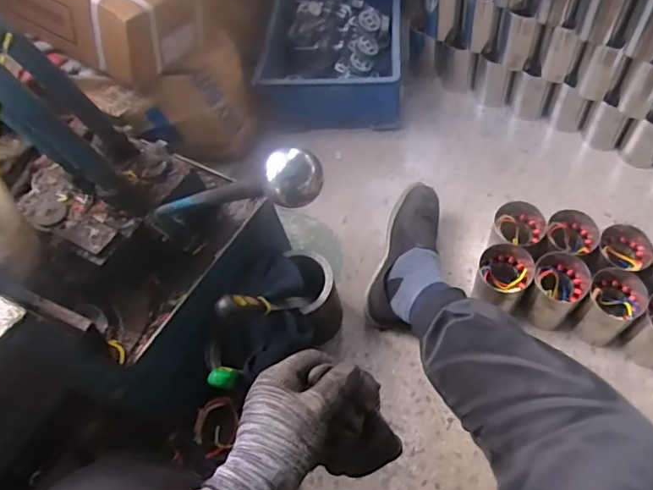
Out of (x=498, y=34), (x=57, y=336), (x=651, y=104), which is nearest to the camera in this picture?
(x=57, y=336)

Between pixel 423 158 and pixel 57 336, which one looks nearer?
pixel 57 336

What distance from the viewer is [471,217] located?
3.138 feet

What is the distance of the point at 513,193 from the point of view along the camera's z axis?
0.965m

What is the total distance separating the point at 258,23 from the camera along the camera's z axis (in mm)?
1109

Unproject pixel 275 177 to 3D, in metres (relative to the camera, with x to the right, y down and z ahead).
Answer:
(-0.022, -0.031, 0.237)

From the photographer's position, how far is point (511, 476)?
48.3 cm

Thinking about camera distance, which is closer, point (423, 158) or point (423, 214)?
point (423, 214)

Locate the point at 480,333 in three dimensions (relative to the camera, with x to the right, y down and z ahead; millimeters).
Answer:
(206, 118, 643)

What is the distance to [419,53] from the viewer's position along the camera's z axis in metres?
1.126

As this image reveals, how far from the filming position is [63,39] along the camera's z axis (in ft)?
3.104

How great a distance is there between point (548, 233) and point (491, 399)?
1.201ft

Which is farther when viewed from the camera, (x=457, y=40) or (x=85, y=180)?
(x=457, y=40)

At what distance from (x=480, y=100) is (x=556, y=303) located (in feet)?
1.787

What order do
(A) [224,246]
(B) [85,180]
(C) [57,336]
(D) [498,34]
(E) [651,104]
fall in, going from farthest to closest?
(D) [498,34] > (E) [651,104] > (A) [224,246] > (B) [85,180] > (C) [57,336]

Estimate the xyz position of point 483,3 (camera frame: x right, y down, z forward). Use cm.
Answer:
(31.0, -47.8, 92.4)

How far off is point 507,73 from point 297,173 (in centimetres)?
93.7

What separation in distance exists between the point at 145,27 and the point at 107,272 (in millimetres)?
430

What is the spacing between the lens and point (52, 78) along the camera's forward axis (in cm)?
59.7

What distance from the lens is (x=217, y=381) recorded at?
64.2 centimetres

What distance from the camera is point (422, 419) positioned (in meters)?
0.809

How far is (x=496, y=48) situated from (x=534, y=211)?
0.388 metres

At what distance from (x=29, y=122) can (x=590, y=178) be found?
0.976 meters
